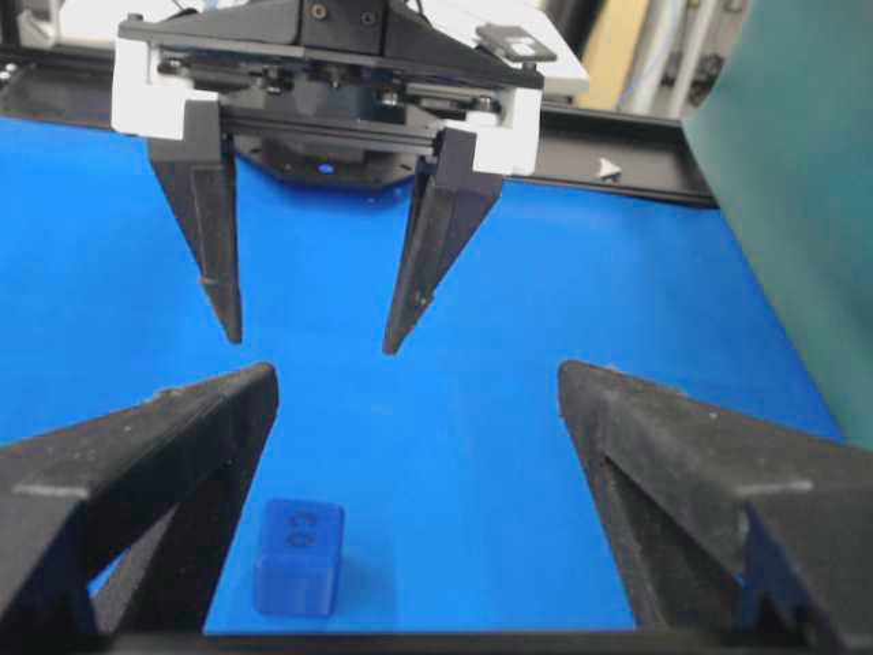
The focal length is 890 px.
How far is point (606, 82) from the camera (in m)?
2.99
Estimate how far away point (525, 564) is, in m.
0.47
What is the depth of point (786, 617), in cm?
7.8
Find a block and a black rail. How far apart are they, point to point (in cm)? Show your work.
Block: at (299, 554), depth ≈ 39.5 cm
Black rail: at (641, 135), depth ≈ 94.4 cm
Difference across the image ≈ 42.3 cm
Depth difference = 94.4 − 39.5 = 54.9 cm
Straight-line distance = √(difference across the image² + depth difference²) = √(42.3² + 54.9²) = 69.3 cm
